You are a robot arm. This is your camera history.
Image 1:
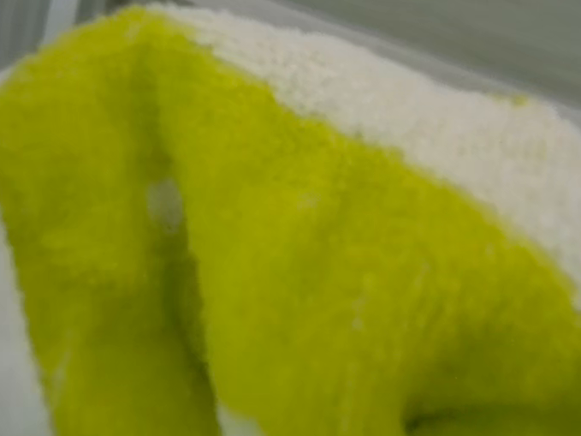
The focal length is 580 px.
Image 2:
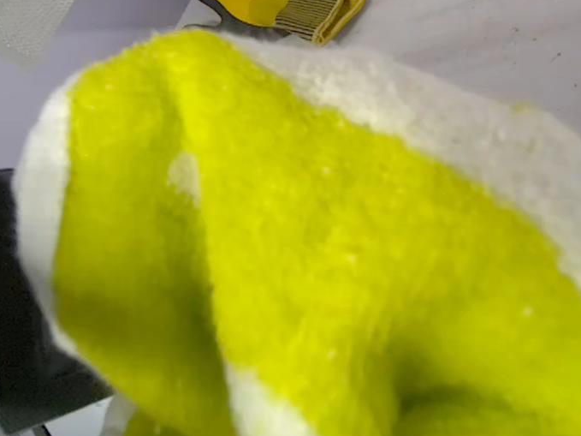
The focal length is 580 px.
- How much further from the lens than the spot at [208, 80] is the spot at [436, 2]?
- about 12.9 inches
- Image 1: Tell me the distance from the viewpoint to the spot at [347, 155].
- about 2.9 inches
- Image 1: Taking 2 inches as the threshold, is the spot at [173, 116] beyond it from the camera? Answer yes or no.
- yes
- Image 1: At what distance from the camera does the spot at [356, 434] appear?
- about 2.7 inches
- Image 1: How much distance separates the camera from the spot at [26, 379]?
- about 3.4 inches
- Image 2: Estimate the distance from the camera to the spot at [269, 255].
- about 2.9 inches
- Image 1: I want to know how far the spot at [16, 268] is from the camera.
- about 3.4 inches
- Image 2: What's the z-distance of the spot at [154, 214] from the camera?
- about 3.2 inches
